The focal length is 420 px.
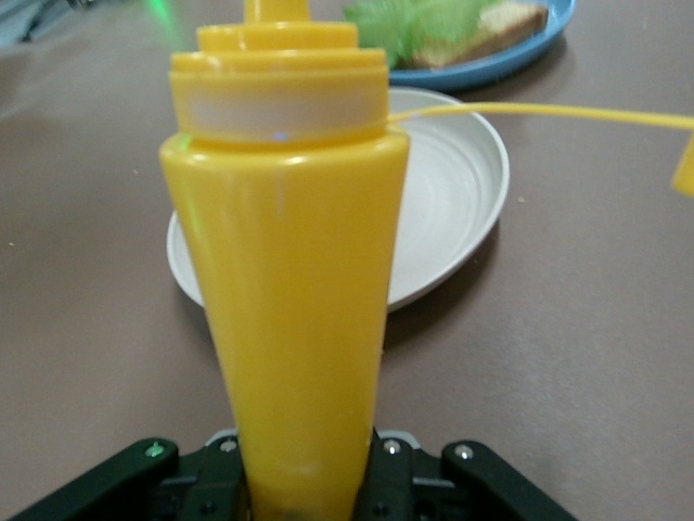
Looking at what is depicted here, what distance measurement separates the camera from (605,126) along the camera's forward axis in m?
0.27

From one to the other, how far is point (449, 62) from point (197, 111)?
30.5cm

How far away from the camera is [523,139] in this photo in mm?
284

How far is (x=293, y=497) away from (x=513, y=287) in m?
0.15

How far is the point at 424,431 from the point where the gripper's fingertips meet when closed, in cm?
4.1

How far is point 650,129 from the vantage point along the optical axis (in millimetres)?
263

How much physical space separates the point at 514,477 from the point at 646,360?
101mm

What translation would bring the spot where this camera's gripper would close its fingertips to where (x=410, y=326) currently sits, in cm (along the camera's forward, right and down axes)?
(3.7, 4.0, -2.9)

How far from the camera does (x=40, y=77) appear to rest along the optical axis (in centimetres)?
66.7

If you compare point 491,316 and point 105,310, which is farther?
point 105,310

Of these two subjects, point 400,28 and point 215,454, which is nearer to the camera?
point 215,454

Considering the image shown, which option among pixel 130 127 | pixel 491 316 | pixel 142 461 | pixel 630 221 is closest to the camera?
pixel 142 461

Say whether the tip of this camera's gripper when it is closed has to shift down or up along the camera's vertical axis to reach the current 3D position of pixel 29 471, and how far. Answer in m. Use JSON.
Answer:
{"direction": "down", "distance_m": 0.037}

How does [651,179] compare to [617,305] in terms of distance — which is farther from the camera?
[651,179]

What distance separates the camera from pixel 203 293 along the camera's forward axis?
0.261ft

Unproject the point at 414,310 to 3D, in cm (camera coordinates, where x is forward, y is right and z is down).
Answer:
(20.6, 3.2, 2.4)

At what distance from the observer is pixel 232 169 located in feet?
0.20

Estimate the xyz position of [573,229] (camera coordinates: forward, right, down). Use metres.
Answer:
(0.220, 0.118, -0.017)

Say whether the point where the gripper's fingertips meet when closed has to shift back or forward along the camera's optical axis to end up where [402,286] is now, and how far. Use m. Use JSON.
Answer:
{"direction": "forward", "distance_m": 0.047}

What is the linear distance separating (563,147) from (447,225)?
0.11 meters

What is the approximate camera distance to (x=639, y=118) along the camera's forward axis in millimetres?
268

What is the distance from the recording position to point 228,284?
0.07 meters

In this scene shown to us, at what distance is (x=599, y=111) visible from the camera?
0.28 m

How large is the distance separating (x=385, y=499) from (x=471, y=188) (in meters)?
0.19

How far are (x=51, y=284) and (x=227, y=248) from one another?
0.945 ft

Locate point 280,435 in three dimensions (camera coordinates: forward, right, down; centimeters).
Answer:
(9.0, -1.5, 3.7)

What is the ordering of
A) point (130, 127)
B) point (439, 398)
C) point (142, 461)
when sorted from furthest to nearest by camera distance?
point (130, 127), point (439, 398), point (142, 461)
